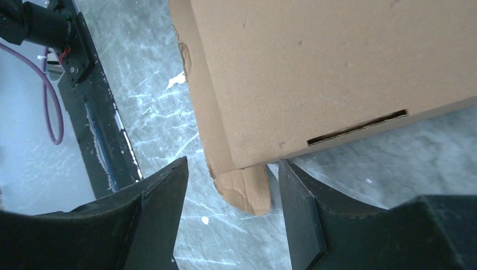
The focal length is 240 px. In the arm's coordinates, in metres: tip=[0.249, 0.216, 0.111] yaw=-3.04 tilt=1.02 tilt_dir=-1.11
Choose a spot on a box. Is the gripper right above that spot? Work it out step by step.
Box: pixel (315, 72)
Going straight down, the gripper lands at: (260, 161)
Gap right in the image ≈ 0.041 m
Gap up in the image ≈ 0.061 m
Image right, in the arm's axes = (cos(yaw), sin(yaw)) = (cos(-3.04), sin(-3.04)) = (-0.995, -0.101)
Image up, in the arm's axes = (-sin(yaw), cos(yaw)) = (0.101, -0.995)
Move = gap right × image right + gap up × image up = 0.041 × (-0.995, -0.101) + 0.061 × (0.101, -0.995) = (-0.035, -0.065) m
Goal = tip + move = (0.249, 0.216) + (-0.035, -0.065) = (0.214, 0.151) m
Length of the move = √((-0.035)² + (-0.065)²) = 0.074 m
Lined up (within 0.02 m)? 0.074 ≥ 0.02, so no
